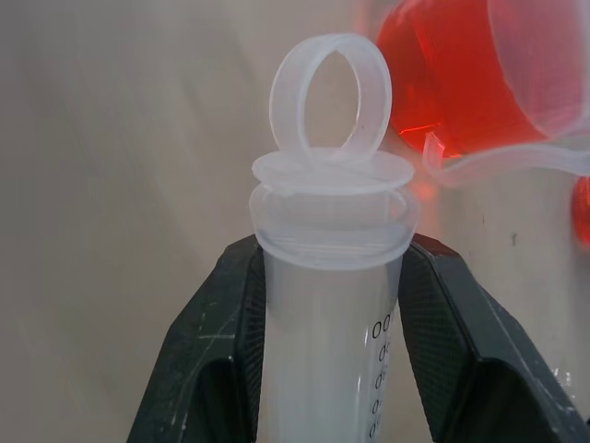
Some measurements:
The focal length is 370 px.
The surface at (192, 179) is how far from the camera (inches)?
It's about 4.5 inches away.
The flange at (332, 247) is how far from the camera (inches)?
It's about 3.1 inches away.
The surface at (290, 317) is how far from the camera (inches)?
It's about 3.6 inches away.
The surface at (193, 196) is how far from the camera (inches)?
It's about 4.5 inches away.
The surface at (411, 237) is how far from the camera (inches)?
It's about 3.1 inches away.
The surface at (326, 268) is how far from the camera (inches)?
It's about 3.1 inches away.
